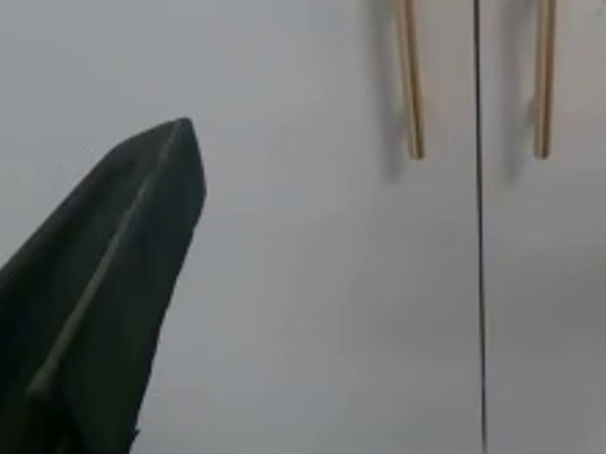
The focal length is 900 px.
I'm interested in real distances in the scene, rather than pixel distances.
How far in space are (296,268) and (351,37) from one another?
22.6 centimetres

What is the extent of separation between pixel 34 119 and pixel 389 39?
0.802 feet

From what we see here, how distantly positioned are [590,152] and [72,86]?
1.100 ft

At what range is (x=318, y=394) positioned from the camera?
83.7 cm

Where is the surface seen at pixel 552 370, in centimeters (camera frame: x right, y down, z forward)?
(21.9, 12.5, 77.2)

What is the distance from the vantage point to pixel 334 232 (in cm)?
66.6

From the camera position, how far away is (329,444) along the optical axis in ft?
2.966

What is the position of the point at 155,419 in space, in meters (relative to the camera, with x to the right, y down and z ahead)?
(-0.134, 0.179, 0.895)

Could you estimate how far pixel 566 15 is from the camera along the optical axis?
1.634 ft

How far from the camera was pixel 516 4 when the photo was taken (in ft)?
1.631

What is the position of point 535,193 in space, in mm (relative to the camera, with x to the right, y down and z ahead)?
(162, -24, 611)

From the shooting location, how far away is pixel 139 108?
0.601m

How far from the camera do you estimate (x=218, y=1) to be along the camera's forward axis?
1.736 feet

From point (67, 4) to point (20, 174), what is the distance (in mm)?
159

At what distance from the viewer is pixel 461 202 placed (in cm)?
62.7

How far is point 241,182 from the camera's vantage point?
0.641 m

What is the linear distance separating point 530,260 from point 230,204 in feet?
0.738
